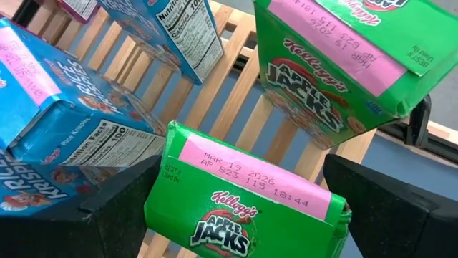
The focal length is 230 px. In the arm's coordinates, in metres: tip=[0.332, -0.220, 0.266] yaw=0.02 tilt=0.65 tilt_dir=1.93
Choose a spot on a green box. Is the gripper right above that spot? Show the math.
Green box: pixel (247, 197)
Spot straight below the gripper: (249, 167)
Gap right in the picture ≈ 0.003 m
Gap up in the picture ≈ -0.012 m
Picture right, in the arm's axes = (cos(yaw), sin(yaw)) = (cos(0.02), sin(0.02)) = (1.000, 0.020)
Picture up, in the arm's axes = (-sin(yaw), cos(yaw)) = (-0.020, 1.000)
Move = gap right × picture right + gap up × picture up = 0.003 × (1.000, 0.020) + (-0.012) × (-0.020, 1.000) = (0.003, -0.012) m
Goal = tip + move = (0.332, -0.220) + (0.003, -0.012) = (0.335, -0.232) m
Distance to move = √(0.003² + (-0.012)²) = 0.012 m
Lined up (within 0.02 m)? 0.012 < 0.02, so yes
